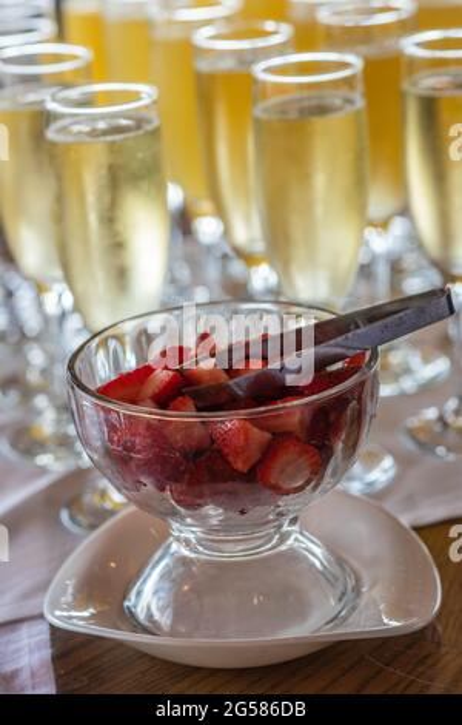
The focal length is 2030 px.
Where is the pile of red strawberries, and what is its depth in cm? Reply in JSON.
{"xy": [227, 435], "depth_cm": 71.9}
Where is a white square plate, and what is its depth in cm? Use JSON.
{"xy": [328, 520], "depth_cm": 81.5}
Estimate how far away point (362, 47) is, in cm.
104.1
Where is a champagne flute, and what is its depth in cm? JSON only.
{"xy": [108, 219], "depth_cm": 92.6}
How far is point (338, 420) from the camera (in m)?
0.738
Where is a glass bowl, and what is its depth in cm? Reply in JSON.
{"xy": [222, 500], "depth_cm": 73.4}
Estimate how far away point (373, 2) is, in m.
1.103
